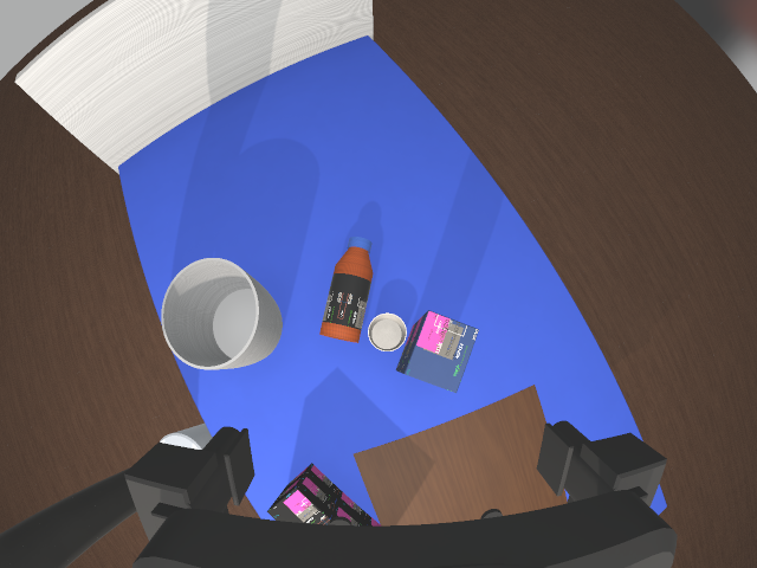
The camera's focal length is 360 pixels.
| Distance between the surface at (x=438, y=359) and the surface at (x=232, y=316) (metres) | 0.29 m |
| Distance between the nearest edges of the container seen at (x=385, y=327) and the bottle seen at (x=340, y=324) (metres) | 0.01 m |
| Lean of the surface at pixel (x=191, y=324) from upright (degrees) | 3 degrees |
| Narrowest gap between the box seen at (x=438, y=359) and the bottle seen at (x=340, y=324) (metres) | 0.06 m |
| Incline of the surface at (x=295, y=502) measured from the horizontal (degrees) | 0 degrees |
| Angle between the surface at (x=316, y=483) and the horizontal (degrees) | 90 degrees |
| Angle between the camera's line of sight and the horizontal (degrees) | 77 degrees |
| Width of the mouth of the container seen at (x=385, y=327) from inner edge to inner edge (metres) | 0.04 m |
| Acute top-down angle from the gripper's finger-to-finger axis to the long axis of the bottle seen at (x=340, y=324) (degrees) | 79 degrees |
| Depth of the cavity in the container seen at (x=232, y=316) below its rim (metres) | 0.12 m |
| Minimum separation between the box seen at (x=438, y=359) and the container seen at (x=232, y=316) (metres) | 0.15 m |
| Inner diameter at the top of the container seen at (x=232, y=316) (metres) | 0.11 m |
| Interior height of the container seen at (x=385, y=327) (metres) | 0.03 m |
